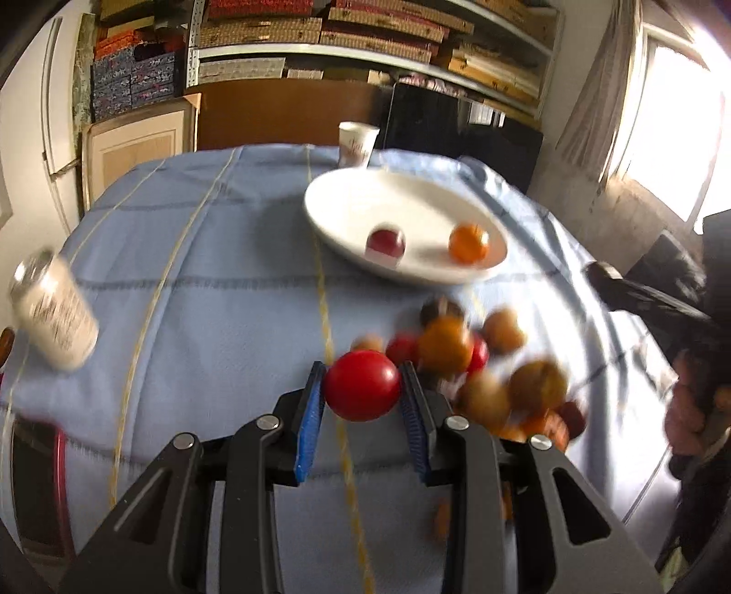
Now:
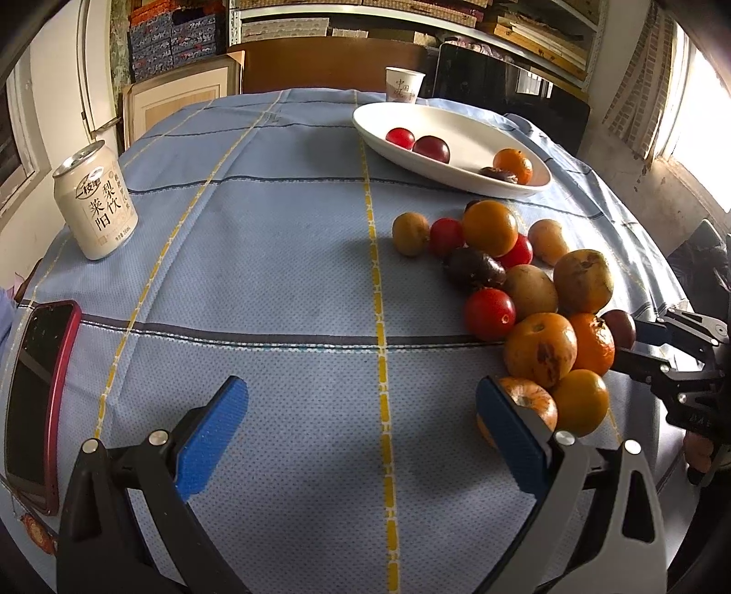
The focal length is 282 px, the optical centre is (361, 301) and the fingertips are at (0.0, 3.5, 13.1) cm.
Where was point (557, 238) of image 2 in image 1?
[513, 328]
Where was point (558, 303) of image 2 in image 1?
[512, 406]
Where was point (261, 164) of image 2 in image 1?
[214, 260]
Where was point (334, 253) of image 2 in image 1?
[294, 381]
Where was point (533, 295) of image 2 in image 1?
[487, 413]
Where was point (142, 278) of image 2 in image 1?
[116, 402]
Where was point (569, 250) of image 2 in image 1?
[524, 340]
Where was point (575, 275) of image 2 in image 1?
[528, 386]
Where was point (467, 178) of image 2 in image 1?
[423, 275]
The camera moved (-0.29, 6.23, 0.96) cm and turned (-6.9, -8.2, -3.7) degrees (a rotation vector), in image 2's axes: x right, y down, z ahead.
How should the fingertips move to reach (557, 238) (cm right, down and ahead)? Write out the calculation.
Same point in image 1: (513, 328)
Lens distortion: too large to triangulate
Depth ≈ 19.3 cm
Right of the camera ≈ 16.7 cm
Down from the camera ≈ -5.3 cm
From the fingertips = (right, down, depth) − fingertips = (16.7, -5.3, 19.3) − (0.0, 3.5, 13.1) = (16.7, -8.8, 6.2) cm
Between the fingers? no
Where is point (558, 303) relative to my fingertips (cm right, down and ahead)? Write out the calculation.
Same point in image 1: (512, 406)
Lens distortion: too large to triangulate
Depth ≈ 15.0 cm
Right of the camera ≈ 12.8 cm
Down from the camera ≈ 0.1 cm
From the fingertips = (right, down, depth) − fingertips = (12.8, 0.1, 15.0) − (0.0, 3.5, 13.1) = (12.8, -3.4, 1.9) cm
Between the fingers? no
